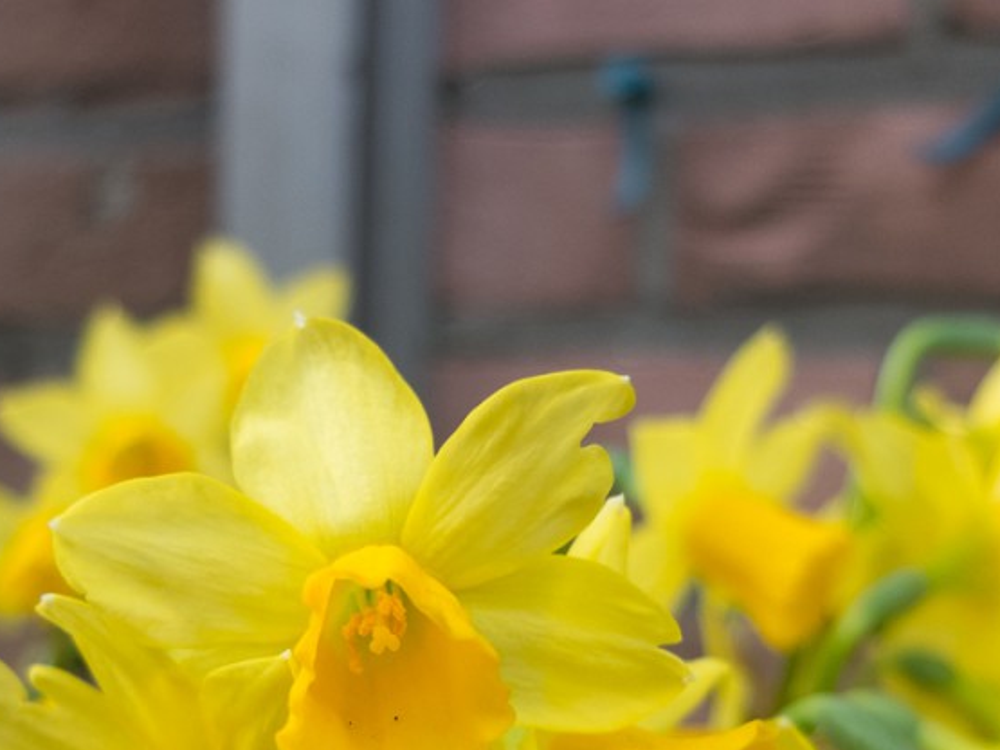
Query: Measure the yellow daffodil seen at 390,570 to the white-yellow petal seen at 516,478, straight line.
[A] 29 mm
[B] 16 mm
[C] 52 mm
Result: [B] 16 mm
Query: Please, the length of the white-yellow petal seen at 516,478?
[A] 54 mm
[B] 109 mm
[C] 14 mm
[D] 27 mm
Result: [D] 27 mm
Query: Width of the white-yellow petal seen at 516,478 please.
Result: 16 mm
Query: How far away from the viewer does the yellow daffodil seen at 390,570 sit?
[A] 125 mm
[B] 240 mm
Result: [B] 240 mm
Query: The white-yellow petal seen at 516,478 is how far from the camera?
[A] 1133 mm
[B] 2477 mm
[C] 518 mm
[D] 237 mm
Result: [D] 237 mm
